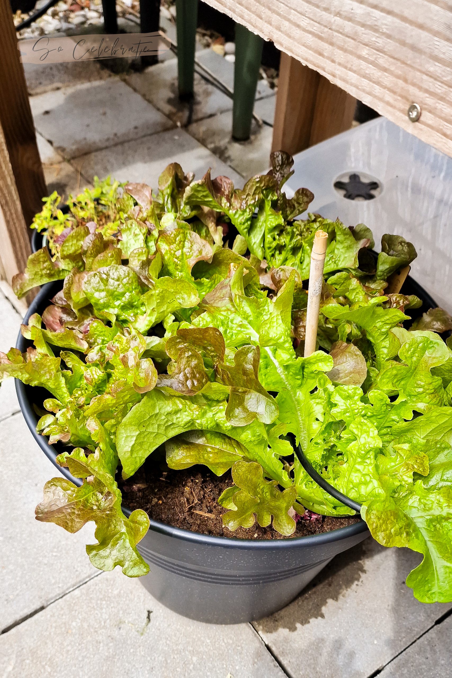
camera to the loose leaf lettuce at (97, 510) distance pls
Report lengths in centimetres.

72.3

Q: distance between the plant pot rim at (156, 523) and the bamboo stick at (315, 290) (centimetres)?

24.9

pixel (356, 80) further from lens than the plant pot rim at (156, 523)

no

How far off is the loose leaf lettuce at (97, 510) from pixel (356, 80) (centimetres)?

41.7

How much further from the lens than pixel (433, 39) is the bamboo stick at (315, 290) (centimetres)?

19.2

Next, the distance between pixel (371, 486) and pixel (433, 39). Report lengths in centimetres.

38.7

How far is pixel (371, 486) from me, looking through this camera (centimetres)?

72.8

